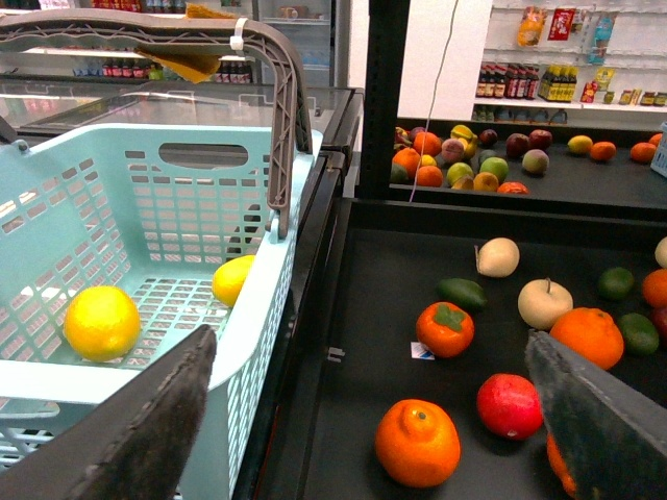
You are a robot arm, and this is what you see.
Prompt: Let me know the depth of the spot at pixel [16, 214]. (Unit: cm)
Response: 36.8 cm

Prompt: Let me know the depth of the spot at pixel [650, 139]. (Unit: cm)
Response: 154.1 cm

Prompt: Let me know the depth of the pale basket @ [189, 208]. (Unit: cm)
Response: 51.3 cm

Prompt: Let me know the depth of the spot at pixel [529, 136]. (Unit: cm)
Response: 151.6 cm

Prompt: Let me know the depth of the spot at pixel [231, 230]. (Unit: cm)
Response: 52.1 cm

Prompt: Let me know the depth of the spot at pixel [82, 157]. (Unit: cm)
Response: 45.5 cm

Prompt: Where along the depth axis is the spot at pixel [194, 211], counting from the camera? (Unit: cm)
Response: 51.3 cm

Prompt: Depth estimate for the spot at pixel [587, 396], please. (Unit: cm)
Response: 8.1 cm

